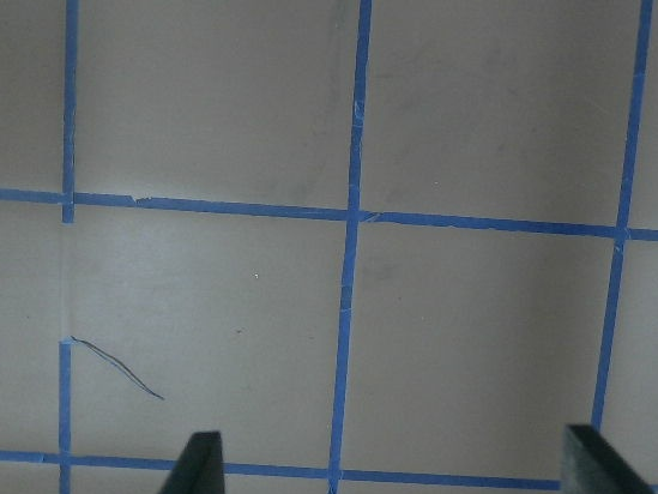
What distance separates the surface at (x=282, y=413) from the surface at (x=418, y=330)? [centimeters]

~14.6 centimeters

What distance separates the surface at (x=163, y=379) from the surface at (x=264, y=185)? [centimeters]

~19.8 centimeters

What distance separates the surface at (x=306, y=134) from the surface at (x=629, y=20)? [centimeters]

~29.2 centimeters

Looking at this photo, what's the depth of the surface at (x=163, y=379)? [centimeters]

Looks like 50.9 centimeters.

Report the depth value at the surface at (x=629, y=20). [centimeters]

About 46.1 centimeters from the camera.

